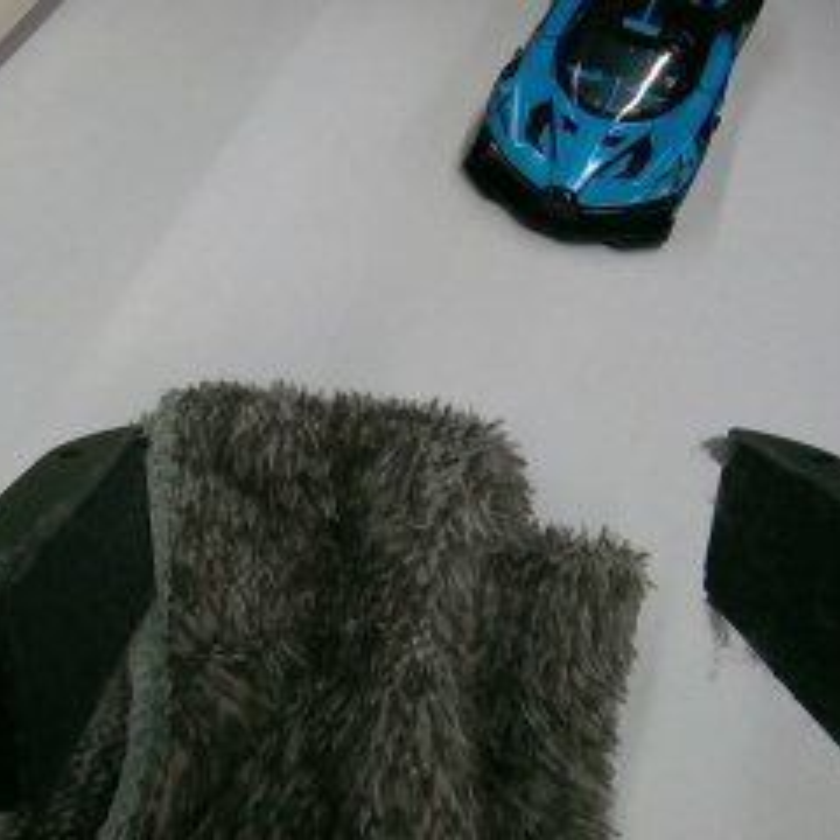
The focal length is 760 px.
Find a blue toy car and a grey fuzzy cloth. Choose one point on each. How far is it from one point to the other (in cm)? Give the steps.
Blue toy car: pixel (607, 92), depth ≈ 23.1 cm
Grey fuzzy cloth: pixel (372, 684), depth ≈ 11.4 cm
Gap across the image ≈ 15.8 cm
Depth gap = 23.1 - 11.4 = 11.7 cm
Straight-line distance = sqrt(gap across the image^2 + depth gap^2) = sqrt(15.8^2 + 11.7^2) = 19.7 cm
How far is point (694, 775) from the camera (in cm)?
15.6
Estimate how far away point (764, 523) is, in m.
0.091
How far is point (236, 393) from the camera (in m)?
0.144
